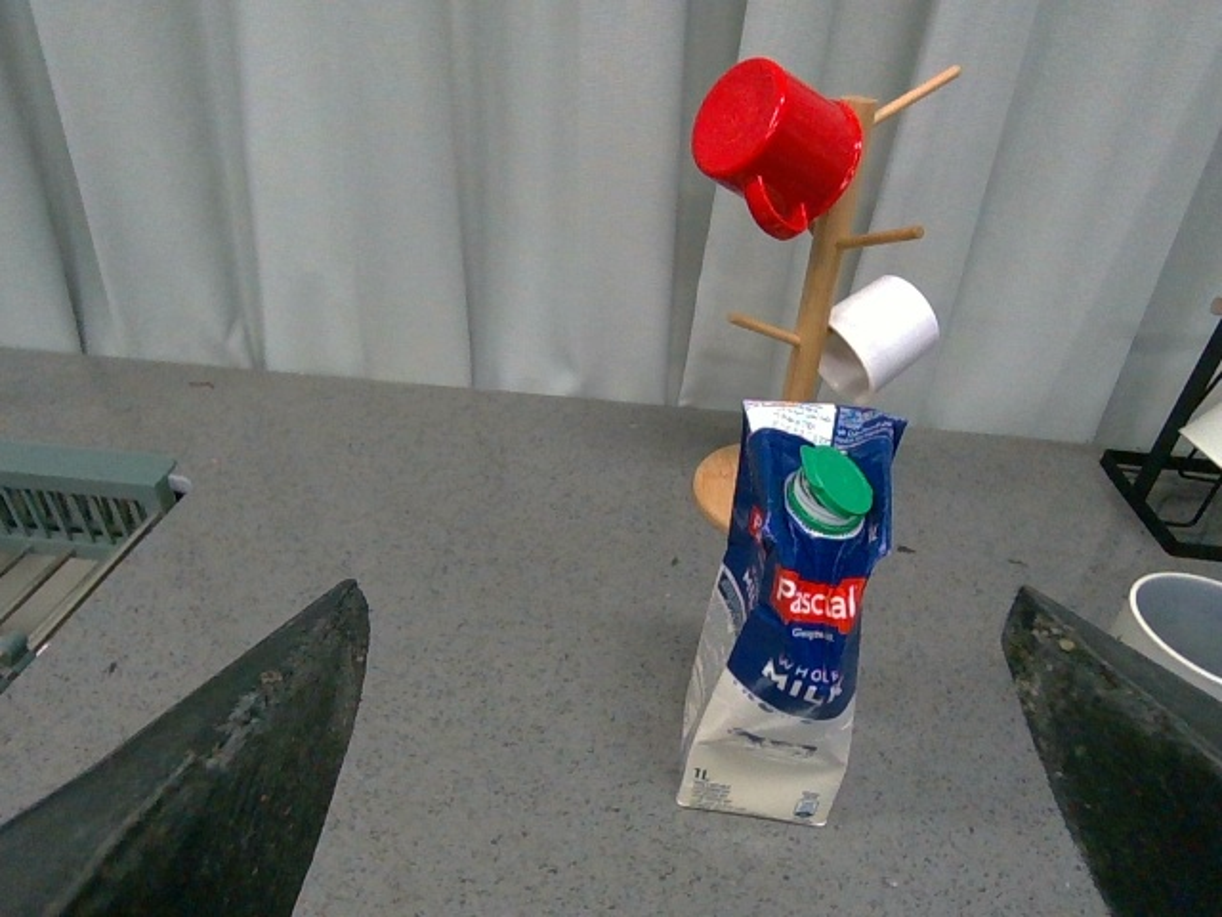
(1) If the rule is 'grab the small white cup located at [1169, 621] unless it is closer to the camera than the wooden mug tree', should the small white cup located at [1169, 621] be grabbed?
[A] yes
[B] no
Solution: B
(2) If the aim is to nudge the small white cup located at [1169, 621] so it ends up nearer the wooden mug tree, should the gripper contact the small white cup located at [1169, 621] on its left or right side from the camera's perspective?
[A] right
[B] left
Solution: A
(3) Would moving the gripper rightward in the image take it from the small white cup located at [1169, 621] toward the wooden mug tree?
[A] yes
[B] no
Solution: B
(4) Working up from the photo's lower edge, would the red cup located at [774, 142] be met later than the wooden mug tree?
[A] no
[B] yes
Solution: B
